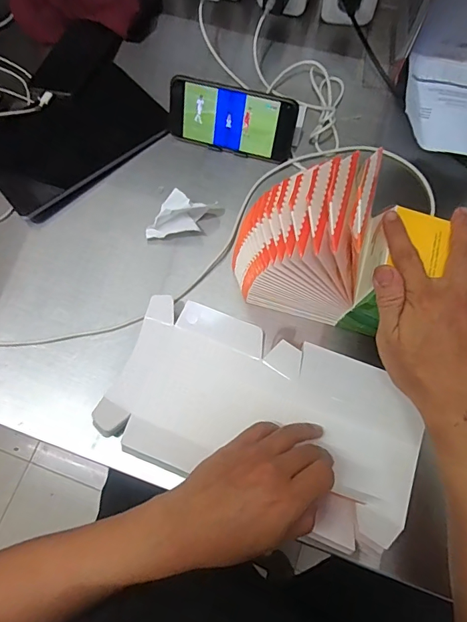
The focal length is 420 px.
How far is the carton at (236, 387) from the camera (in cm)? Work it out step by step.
Opposite edges: (128, 357), (412, 490)
Physical span ≈ 33.4 cm
Span in the image = √((412 − 128)² + (490 − 357)²) = 314 px
Depth = focal length × physical span ÷ span in the image = 420 × 33.4 ÷ 314 = 44.7 cm
